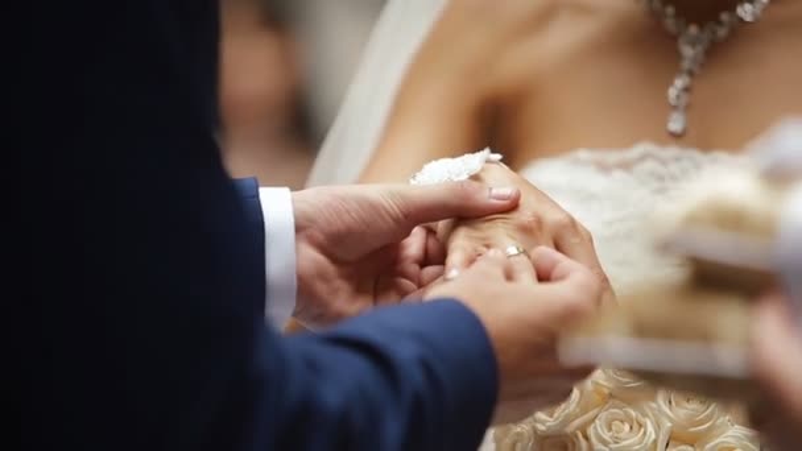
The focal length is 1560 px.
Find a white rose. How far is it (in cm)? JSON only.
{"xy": [690, 416], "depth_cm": 86.1}
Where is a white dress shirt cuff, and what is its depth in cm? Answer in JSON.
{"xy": [278, 253], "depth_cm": 86.0}
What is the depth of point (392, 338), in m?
0.673
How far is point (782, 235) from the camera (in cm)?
61.9
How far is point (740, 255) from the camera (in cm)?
63.3
